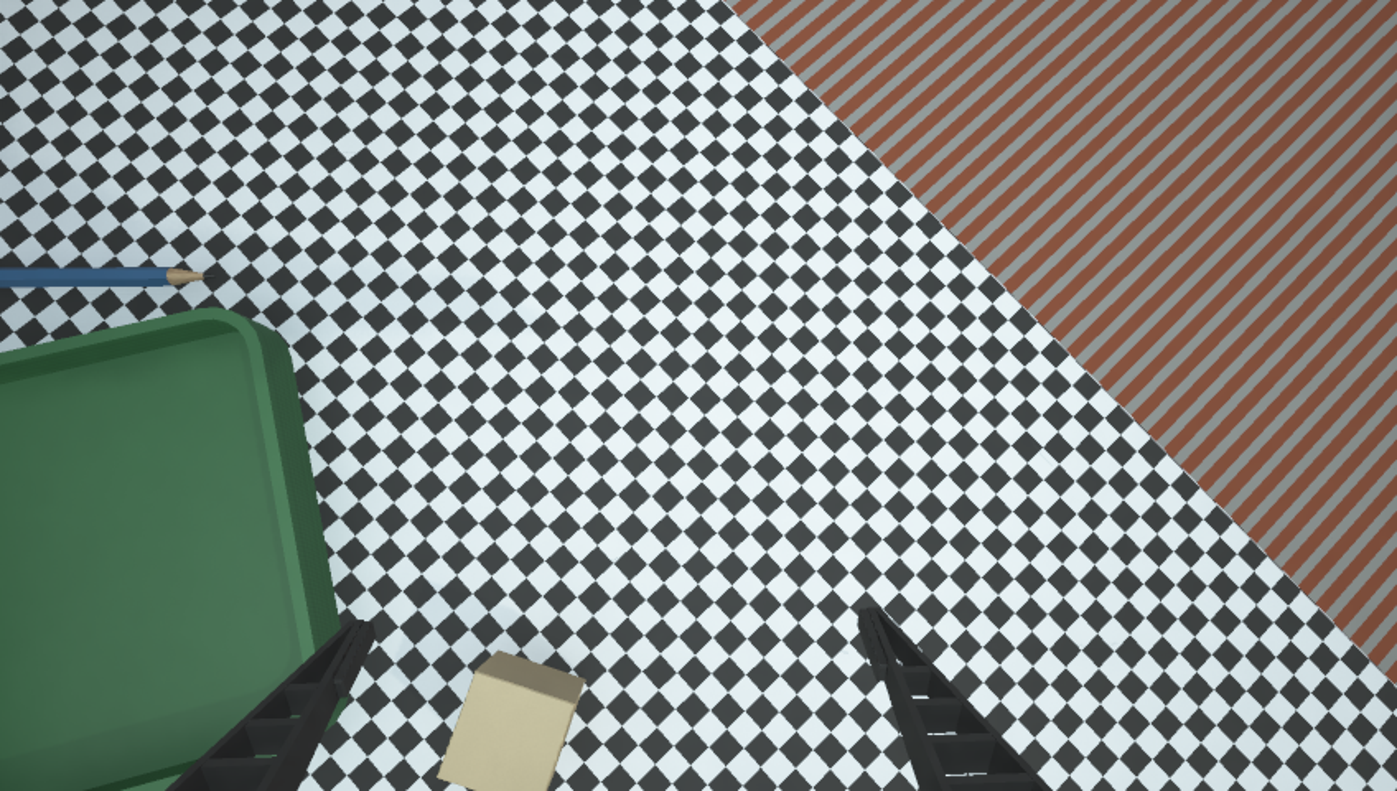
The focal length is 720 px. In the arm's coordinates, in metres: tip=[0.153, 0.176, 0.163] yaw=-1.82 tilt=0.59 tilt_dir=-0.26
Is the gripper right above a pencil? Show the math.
Pencil: at (99, 277)
Going straight down, the gripper lands at: (638, 572)
Error right in the picture ≈ -0.203 m
Error up in the picture ≈ 0.115 m
Picture right, in the arm's axes = (cos(yaw), sin(yaw)) = (cos(-1.82), sin(-1.82)) = (-0.247, -0.969)
Picture up, in the arm's axes = (-sin(yaw), cos(yaw)) = (0.969, -0.247)
Move = error right × picture right + error up × picture up = -0.203 × (-0.247, -0.969) + 0.115 × (0.969, -0.247) = (0.162, 0.168) m
Target = tip + move = (0.153, 0.176) + (0.162, 0.168) = (0.315, 0.344) m
Length of the move = √(0.162² + 0.168²) = 0.233 m
Lined up (within 0.02 m)? 0.233 ≥ 0.02, so no
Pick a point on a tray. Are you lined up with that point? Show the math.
Tray: at (150, 547)
Going straight down, the gripper lands at: (638, 572)
Error right in the picture ≈ -0.178 m
Error up in the picture ≈ 0.014 m
Picture right, in the arm's axes = (cos(yaw), sin(yaw)) = (cos(-1.82), sin(-1.82)) = (-0.247, -0.969)
Picture up, in the arm's axes = (-sin(yaw), cos(yaw)) = (0.969, -0.247)
Move = error right × picture right + error up × picture up = -0.178 × (-0.247, -0.969) + 0.014 × (0.969, -0.247) = (0.058, 0.169) m
Target = tip + move = (0.153, 0.176) + (0.058, 0.169) = (0.211, 0.345) m
Length of the move = √(0.058² + 0.169²) = 0.179 m
Lined up (within 0.02 m)? 0.179 ≥ 0.02, so no
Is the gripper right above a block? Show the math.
Block: at (511, 725)
Going straight down, the gripper lands at: (638, 572)
Error right in the picture ≈ -0.039 m
Error up in the picture ≈ -0.044 m
Picture right, in the arm's axes = (cos(yaw), sin(yaw)) = (cos(-1.82), sin(-1.82)) = (-0.247, -0.969)
Picture up, in the arm's axes = (-sin(yaw), cos(yaw)) = (0.969, -0.247)
Move = error right × picture right + error up × picture up = -0.039 × (-0.247, -0.969) + (-0.044) × (0.969, -0.247) = (-0.033, 0.049) m
Target = tip + move = (0.153, 0.176) + (-0.033, 0.049) = (0.120, 0.225) m
Length of the move = √((-0.033)² + 0.049²) = 0.059 m
Lined up (within 0.02 m)? 0.059 ≥ 0.02, so no
